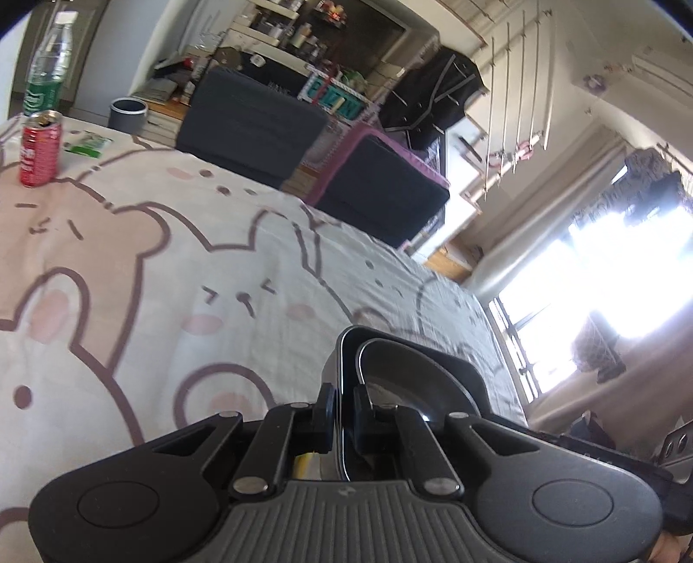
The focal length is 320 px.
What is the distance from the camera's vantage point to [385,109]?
1.65 metres

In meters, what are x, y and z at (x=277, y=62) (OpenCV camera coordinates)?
(-0.401, -1.487, 1.435)

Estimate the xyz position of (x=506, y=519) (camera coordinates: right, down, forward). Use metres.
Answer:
(0.030, 0.038, 0.046)

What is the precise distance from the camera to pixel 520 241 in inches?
100.66

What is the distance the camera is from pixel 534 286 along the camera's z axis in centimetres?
267.3

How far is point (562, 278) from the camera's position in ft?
7.95

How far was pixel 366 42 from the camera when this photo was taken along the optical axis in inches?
65.31

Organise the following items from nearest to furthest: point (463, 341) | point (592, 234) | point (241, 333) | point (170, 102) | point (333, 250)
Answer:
1. point (241, 333)
2. point (333, 250)
3. point (463, 341)
4. point (170, 102)
5. point (592, 234)

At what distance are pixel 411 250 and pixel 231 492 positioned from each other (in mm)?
2701

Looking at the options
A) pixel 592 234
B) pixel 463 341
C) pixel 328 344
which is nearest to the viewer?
pixel 328 344

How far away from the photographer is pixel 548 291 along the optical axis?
2.53m

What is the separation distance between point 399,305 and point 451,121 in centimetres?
171.2

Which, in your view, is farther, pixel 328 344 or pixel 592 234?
pixel 592 234

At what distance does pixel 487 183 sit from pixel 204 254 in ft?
7.76

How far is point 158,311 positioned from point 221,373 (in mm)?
96

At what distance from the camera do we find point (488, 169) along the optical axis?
205.6 centimetres

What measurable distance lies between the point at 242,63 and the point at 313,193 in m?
0.98

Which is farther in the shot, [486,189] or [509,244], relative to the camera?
[509,244]

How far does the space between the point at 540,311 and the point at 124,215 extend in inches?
119.03

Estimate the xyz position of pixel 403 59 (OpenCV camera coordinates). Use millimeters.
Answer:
(367, -1618, 1538)

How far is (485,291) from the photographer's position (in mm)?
2814

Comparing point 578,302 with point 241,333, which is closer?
point 241,333

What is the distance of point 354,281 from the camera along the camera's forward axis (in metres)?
0.55
